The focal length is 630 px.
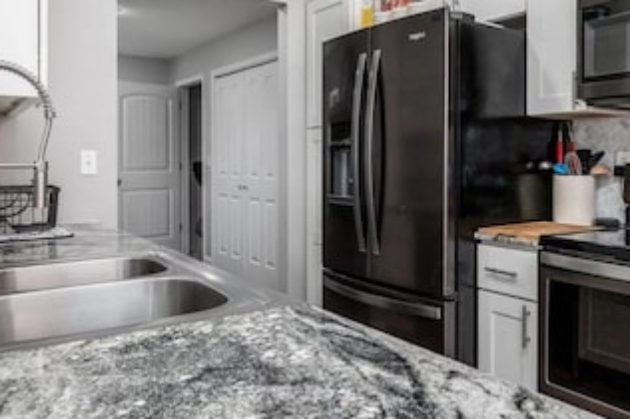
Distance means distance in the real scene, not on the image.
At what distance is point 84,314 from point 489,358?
153 cm

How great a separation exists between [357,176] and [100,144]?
4.31ft

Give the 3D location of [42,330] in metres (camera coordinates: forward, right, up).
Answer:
(1.52, -0.60, -0.27)

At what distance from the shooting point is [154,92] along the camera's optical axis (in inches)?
275

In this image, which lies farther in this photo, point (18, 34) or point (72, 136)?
point (72, 136)

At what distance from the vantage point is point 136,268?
6.33 feet

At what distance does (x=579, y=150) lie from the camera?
272cm

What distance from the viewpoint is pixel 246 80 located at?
549 cm

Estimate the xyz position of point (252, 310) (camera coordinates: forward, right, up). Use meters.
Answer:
(1.23, -0.11, -0.19)

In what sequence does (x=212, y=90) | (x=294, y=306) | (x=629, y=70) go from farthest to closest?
1. (x=212, y=90)
2. (x=629, y=70)
3. (x=294, y=306)

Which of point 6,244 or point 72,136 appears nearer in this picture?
point 6,244

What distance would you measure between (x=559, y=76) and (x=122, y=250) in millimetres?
1774

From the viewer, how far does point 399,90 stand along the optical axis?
2.61 meters

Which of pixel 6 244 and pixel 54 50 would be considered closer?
pixel 6 244

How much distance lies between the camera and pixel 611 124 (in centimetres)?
259

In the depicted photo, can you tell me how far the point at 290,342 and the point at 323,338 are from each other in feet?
0.18

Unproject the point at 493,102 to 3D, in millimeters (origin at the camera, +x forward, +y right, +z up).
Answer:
(2532, 748, 448)

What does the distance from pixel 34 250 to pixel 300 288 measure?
1.94m

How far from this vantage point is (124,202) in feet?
21.9

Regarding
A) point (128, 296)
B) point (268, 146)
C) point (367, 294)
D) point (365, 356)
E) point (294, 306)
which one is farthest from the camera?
point (268, 146)

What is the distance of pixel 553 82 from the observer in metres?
2.48

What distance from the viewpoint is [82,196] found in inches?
126

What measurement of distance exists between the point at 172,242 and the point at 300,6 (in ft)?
12.8
